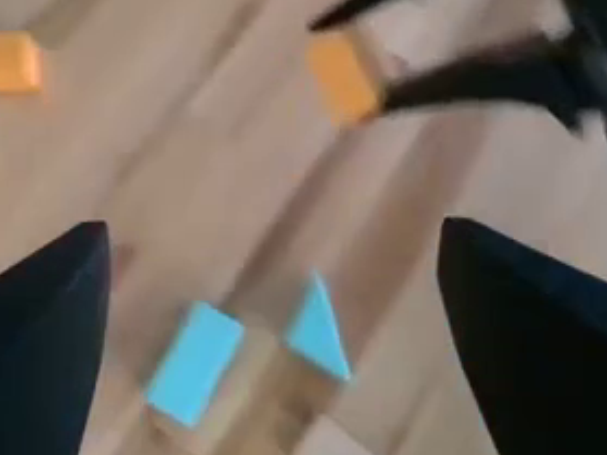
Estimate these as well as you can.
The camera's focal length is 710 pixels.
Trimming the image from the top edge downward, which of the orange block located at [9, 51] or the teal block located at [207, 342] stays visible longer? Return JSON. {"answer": "the teal block"}
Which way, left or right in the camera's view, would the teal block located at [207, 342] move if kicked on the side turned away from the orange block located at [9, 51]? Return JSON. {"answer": "left"}
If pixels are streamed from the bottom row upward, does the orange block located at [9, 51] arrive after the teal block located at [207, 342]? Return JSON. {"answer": "yes"}
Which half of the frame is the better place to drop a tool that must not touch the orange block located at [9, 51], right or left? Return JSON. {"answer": "right"}
